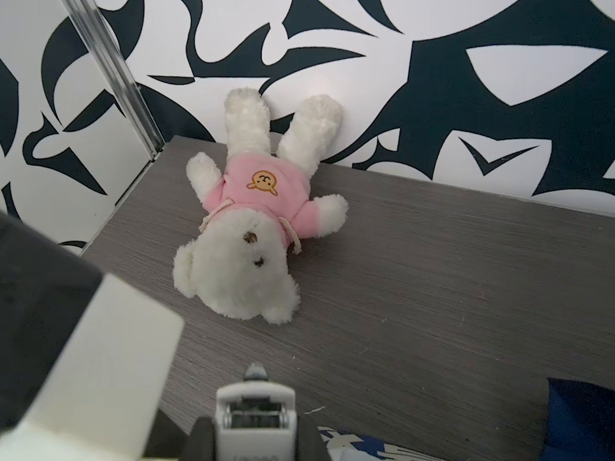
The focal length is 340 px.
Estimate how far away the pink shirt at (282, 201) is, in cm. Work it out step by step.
Actual span ≈ 13.2 cm
Edges: (220, 179), (318, 214)
Span in pixels = sqrt((318 - 220)^2 + (214 - 179)^2) = 104 px
Distance = focal length * actual span / span in pixels = 340 * 13.2 / 104 = 43.2 cm
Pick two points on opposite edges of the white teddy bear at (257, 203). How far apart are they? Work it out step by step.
Actual span ≈ 19.4 cm
Edges: (197, 195), (346, 215)
Span in pixels = sqrt((346 - 197)^2 + (215 - 195)^2) = 150 px
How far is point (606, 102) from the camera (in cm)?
34.8
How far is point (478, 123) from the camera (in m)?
0.42
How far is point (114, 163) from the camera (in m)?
0.67
